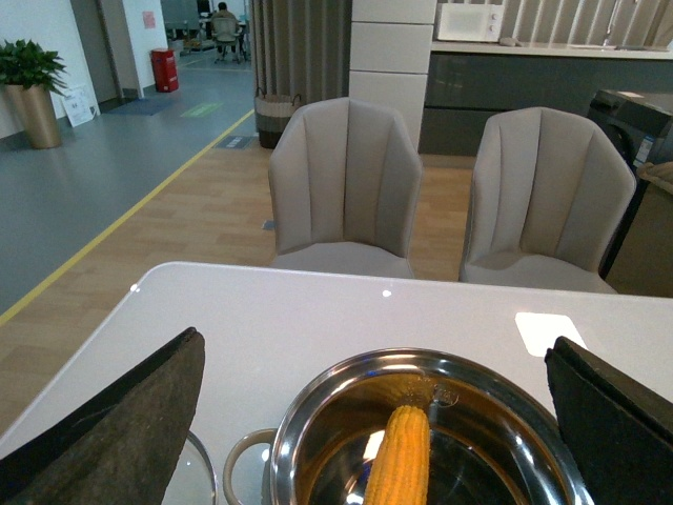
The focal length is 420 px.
<question>Is the spot at column 142, row 298 at a shallower depth than the spot at column 394, row 440?</question>
<answer>nope</answer>
<question>For the spot at column 301, row 245 and the spot at column 240, row 389, which is farther from the camera?</question>
<answer>the spot at column 301, row 245</answer>
<question>Out of the spot at column 70, row 466 and the spot at column 233, row 344, which is closer in?</question>
<answer>the spot at column 70, row 466</answer>
<question>I want to know how far the spot at column 542, row 218 is from the camera. I need it in metres.</question>
<answer>around 1.360 m</answer>
